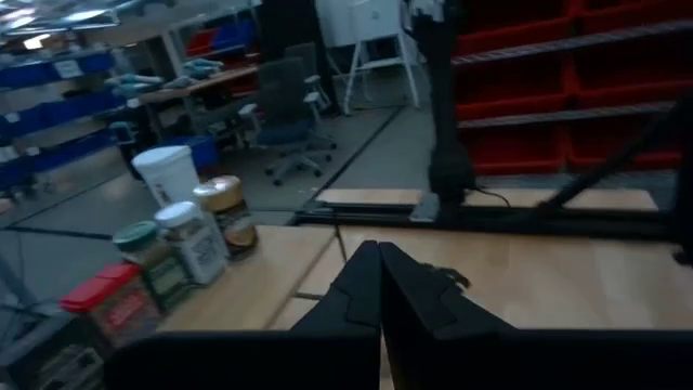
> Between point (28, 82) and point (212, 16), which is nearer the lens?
point (28, 82)
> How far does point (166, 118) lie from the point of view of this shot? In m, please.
3.7 metres
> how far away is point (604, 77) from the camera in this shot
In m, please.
1.8 metres
